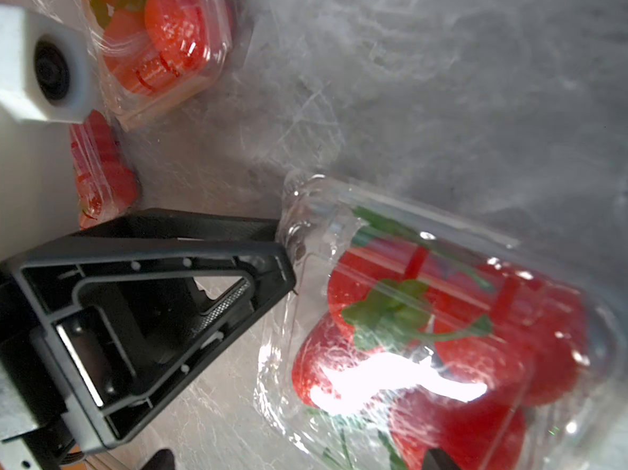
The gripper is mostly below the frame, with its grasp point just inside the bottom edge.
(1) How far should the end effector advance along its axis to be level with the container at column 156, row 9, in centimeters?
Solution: 12.2 centimeters
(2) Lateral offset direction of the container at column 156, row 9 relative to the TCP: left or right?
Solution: left
